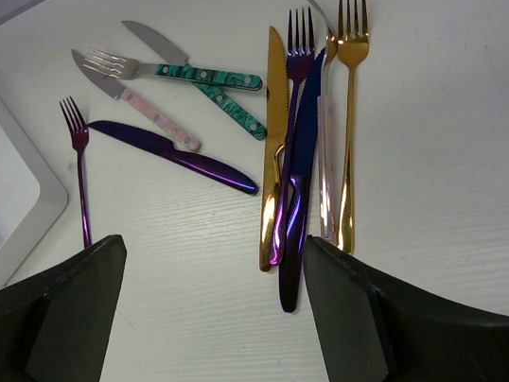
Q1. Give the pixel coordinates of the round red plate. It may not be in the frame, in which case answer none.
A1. none

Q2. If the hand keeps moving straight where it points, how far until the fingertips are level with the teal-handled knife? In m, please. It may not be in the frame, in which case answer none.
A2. About 0.194 meters, forward only.

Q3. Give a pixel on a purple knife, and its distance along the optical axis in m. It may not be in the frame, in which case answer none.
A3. <182, 156>, 0.341 meters

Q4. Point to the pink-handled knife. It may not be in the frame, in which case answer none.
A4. <144, 111>

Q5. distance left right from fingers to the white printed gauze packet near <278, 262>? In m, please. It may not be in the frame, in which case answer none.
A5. none

